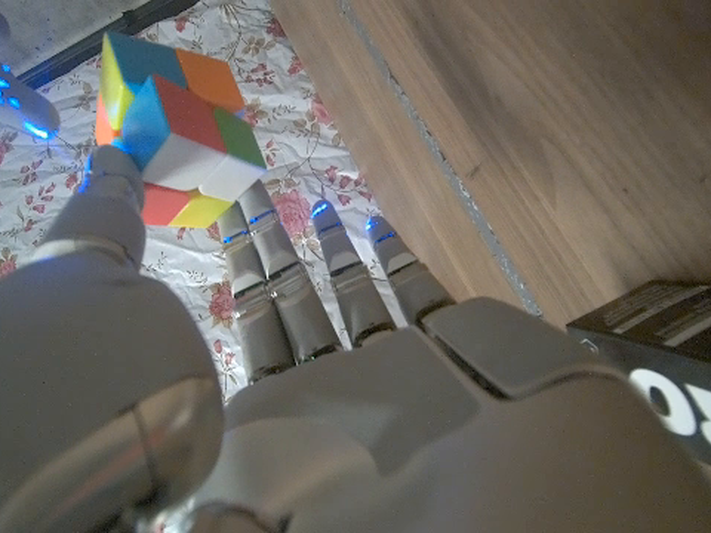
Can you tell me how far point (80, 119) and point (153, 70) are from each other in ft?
2.367

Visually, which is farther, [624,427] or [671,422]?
[671,422]

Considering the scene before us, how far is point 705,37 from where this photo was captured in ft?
0.374

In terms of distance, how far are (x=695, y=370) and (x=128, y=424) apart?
0.152 m

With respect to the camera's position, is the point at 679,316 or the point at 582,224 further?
the point at 582,224

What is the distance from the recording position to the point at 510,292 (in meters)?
0.288

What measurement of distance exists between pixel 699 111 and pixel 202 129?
16.8 cm

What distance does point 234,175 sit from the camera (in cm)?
13.7

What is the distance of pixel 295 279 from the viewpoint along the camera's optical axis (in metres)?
0.134

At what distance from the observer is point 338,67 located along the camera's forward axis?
0.425 meters

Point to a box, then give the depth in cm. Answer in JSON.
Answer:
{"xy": [705, 369], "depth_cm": 11.1}

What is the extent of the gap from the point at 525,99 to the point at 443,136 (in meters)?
0.092

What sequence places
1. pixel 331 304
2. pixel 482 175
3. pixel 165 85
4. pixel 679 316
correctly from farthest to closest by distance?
pixel 331 304
pixel 482 175
pixel 679 316
pixel 165 85

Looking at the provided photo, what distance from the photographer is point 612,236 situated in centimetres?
17.5

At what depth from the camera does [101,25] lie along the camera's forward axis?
0.674 meters

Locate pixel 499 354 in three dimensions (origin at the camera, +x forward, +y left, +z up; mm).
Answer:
(71, -29, -17)

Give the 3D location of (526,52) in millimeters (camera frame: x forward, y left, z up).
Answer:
(170, -79, 93)

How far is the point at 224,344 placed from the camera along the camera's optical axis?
0.507m
